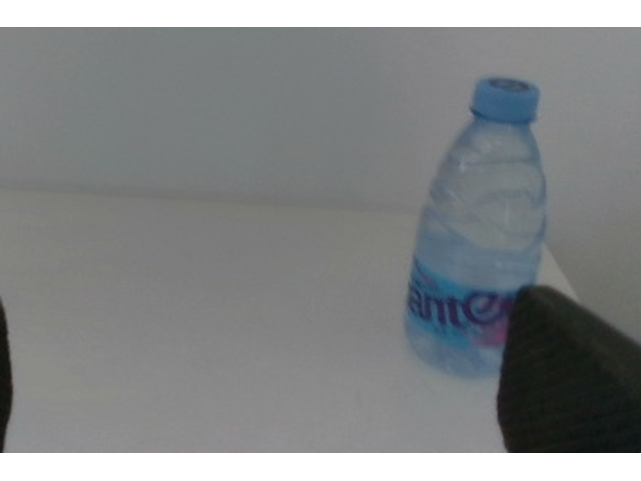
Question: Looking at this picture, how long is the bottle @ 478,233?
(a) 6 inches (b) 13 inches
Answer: a

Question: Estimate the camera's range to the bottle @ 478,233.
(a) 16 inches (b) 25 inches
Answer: a

